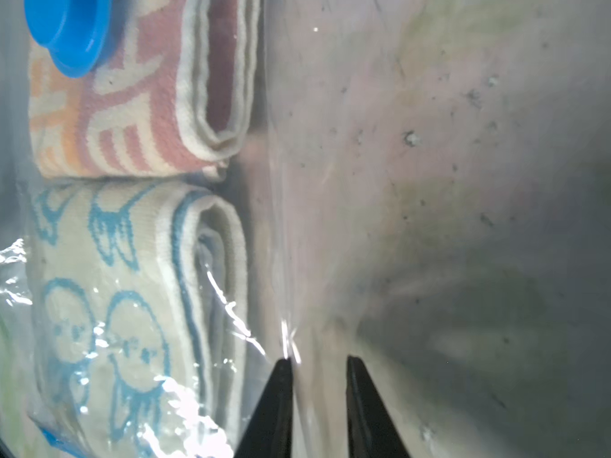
**Say whether I should move up or down, in my camera's view, to point at the towel at (138,261).**
Up

**to reach the towel at (138,261) do the jaws go right? Yes or no?**
No

**What depth does the camera see the towel at (138,261) at, in centimetres?**
11.5 cm

